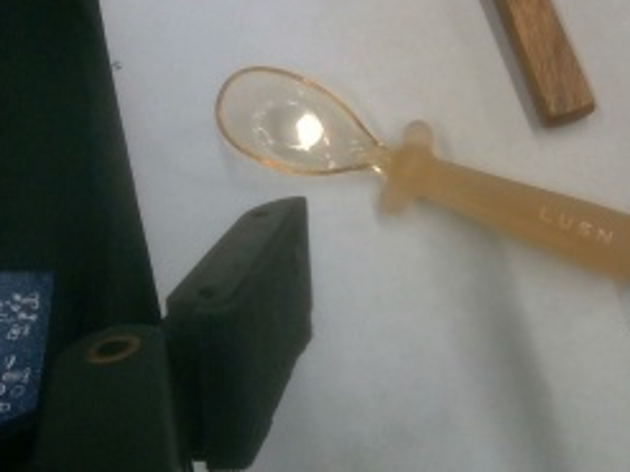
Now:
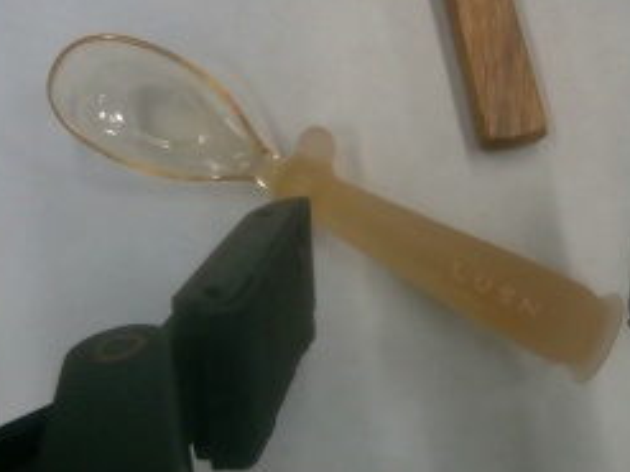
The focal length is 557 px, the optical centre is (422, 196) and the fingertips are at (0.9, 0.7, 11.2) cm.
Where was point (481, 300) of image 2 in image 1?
[565, 236]
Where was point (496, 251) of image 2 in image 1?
[569, 199]
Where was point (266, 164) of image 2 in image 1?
[379, 154]
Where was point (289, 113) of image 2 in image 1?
[390, 115]
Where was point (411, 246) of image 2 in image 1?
[505, 201]
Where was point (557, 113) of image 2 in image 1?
[599, 91]
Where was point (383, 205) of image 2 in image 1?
[477, 174]
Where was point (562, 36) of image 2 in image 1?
[594, 34]
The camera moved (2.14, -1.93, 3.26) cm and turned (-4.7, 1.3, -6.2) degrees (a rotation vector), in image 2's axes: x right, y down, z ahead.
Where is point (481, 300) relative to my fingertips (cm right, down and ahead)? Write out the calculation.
Same point in image 1: (565, 236)
Lens distortion: small
With the camera's turn undone = (565, 236) rotated by (4.7, -1.3, 6.2) degrees = (548, 205)
Disparity in y = 205 − 300 = -95 px
Pixels from centre = 205 − 196 = 9 px
Depth = (focal length × move down − pixels from centre × move ahead) ÷ disparity = (557 × (-1.93) − 9 × 3.26) ÷ (-95) = (-1075.01 − 29.34) ÷ (-95) = -1104.35 ÷ (-95) = 11.6 cm
Right of the camera = (x − centre x) × depth ÷ focal length = (481 − 422) × 11.6 ÷ 557 = 1.2 cm
Down from the camera = (y − centre y) × depth ÷ focal length = (300 − 196) × 11.6 ÷ 557 = 2.2 cm
Offset = (right, down, depth) − fingertips = (1.2, 2.2, 11.6) − (0.9, 0.7, 11.2) = (0.3, 1.5, 0.4) cm
Would closing now pinch that exact spot? maybe
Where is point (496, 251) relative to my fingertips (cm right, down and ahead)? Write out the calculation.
Same point in image 1: (569, 199)
Lens distortion: small
With the camera's turn undone = (569, 199) rotated by (4.7, -1.3, 6.2) degrees = (557, 169)
Disparity in y = 169 − 251 = -82 px
Pixels from centre = 169 − 196 = -27 px
Depth = (focal length × move down − pixels from centre × move ahead) ÷ disparity = (557 × (-1.93) − (-27) × 3.26) ÷ (-82) = (-1075.01 − (-88.02)) ÷ (-82) = -986.99 ÷ (-82) = 12.0 cm
Right of the camera = (x − centre x) × depth ÷ focal length = (496 − 422) × 12.0 ÷ 557 = 1.6 cm
Down from the camera = (y − centre y) × depth ÷ focal length = (251 − 196) × 12.0 ÷ 557 = 1.2 cm
Offset = (right, down, depth) − fingertips = (1.6, 1.2, 12.0) − (0.9, 0.7, 11.2) = (0.7, 0.5, 0.8) cm
Would closing now pinch that exact spot? maybe
